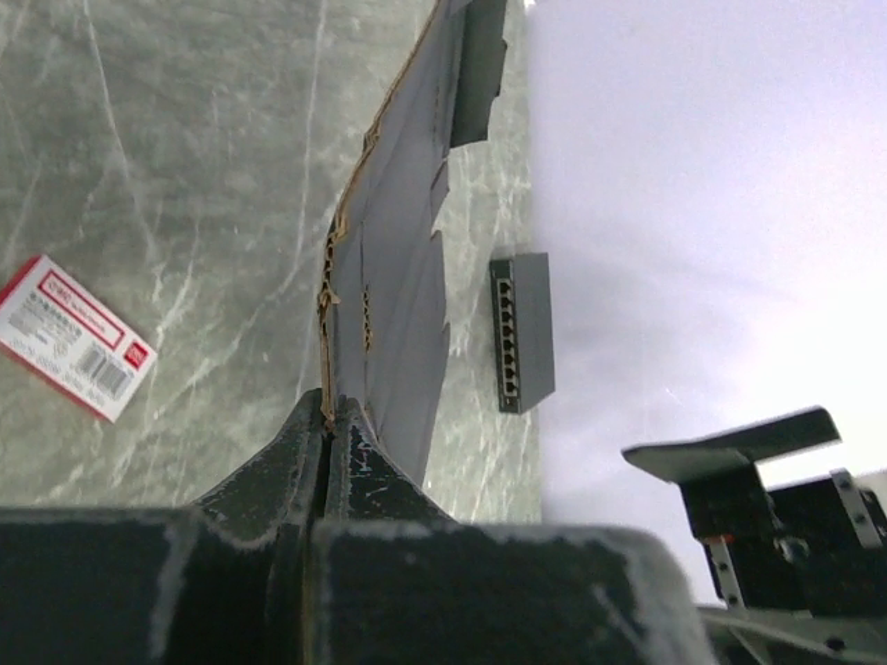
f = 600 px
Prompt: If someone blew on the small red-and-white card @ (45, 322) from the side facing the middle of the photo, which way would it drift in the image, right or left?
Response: left

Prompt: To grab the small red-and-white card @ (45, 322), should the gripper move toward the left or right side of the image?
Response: left

